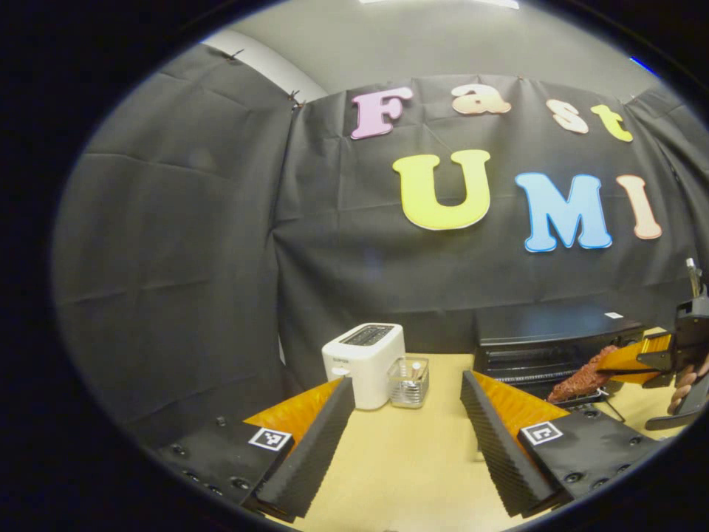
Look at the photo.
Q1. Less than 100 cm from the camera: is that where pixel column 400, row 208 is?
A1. Yes.

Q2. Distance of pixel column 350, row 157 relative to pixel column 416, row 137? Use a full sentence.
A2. Pixel column 350, row 157 lies at a distance from pixel column 416, row 137 of about 29.3 cm.

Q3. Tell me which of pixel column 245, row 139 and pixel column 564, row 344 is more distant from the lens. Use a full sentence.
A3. Of pixel column 245, row 139 and pixel column 564, row 344, the more remote from the camera is pixel column 245, row 139.

